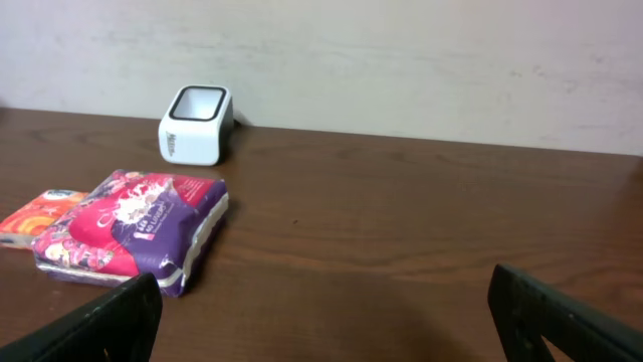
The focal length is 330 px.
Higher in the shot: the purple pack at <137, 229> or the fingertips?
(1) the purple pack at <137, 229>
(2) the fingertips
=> (1) the purple pack at <137, 229>
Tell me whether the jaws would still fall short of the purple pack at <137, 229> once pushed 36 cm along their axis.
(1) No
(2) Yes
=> (1) No
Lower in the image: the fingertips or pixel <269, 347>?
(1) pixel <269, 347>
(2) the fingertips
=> (1) pixel <269, 347>
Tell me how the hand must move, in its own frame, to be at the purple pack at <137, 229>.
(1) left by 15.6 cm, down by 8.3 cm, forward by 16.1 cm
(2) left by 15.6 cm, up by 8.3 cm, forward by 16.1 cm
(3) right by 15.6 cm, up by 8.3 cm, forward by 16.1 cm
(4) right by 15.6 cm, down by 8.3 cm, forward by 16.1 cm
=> (1) left by 15.6 cm, down by 8.3 cm, forward by 16.1 cm
